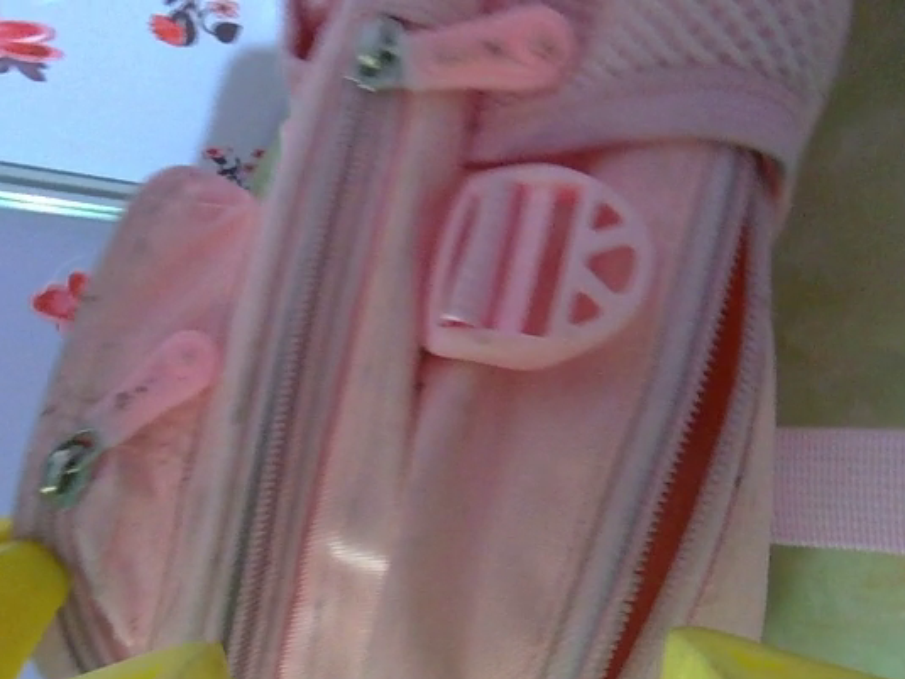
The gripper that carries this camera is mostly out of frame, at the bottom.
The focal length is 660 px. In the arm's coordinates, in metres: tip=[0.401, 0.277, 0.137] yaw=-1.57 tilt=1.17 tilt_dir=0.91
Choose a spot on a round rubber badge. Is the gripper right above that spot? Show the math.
Round rubber badge: pixel (537, 263)
Spot straight below the gripper: (900, 599)
Error right in the picture ≈ 0.000 m
Error up in the picture ≈ 0.063 m
Picture right, in the arm's axes = (cos(yaw), sin(yaw)) = (cos(-1.57), sin(-1.57)) = (0.001, -1.000)
Picture up, in the arm's axes = (-sin(yaw), cos(yaw)) = (1.000, 0.001)
Move = error right × picture right + error up × picture up = 0.000 × (0.001, -1.000) + 0.063 × (1.000, 0.001) = (0.063, 0.000) m
Goal = tip + move = (0.401, 0.277) + (0.063, 0.000) = (0.464, 0.277) m
Length of the move = √(0.063² + 0.000²) = 0.063 m
Lined up (within 0.02 m)? 0.063 ≥ 0.02, so no
